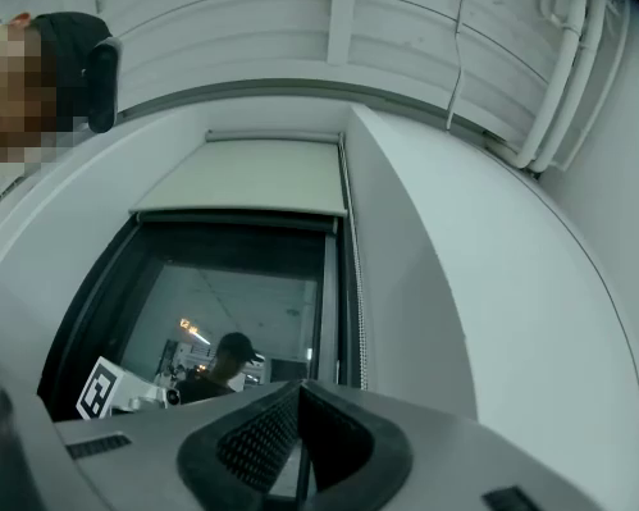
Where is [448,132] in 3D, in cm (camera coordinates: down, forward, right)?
(-79.4, 103.4, 82.7)

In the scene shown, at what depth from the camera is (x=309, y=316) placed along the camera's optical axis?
410mm

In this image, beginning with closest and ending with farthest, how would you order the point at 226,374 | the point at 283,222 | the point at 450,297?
the point at 450,297, the point at 226,374, the point at 283,222

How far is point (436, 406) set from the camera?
12.9cm

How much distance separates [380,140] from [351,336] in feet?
1.43

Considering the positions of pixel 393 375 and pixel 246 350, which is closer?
pixel 393 375

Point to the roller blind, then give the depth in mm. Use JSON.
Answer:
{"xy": [247, 177], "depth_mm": 646}

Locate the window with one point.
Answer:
(234, 300)

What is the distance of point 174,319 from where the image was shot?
35.9 cm

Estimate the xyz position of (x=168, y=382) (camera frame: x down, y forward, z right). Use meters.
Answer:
(0.248, 0.265, -0.299)

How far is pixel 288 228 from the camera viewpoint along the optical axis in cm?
58.0

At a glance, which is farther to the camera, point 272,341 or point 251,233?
point 251,233

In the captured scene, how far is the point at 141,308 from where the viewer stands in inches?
14.25

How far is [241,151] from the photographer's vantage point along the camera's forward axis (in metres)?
0.80

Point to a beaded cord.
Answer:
(359,282)

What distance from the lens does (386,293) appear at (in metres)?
0.29

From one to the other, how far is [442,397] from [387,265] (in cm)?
20.6

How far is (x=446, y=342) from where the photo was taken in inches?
5.54

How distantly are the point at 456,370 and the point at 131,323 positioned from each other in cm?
62.0

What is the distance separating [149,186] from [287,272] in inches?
25.76
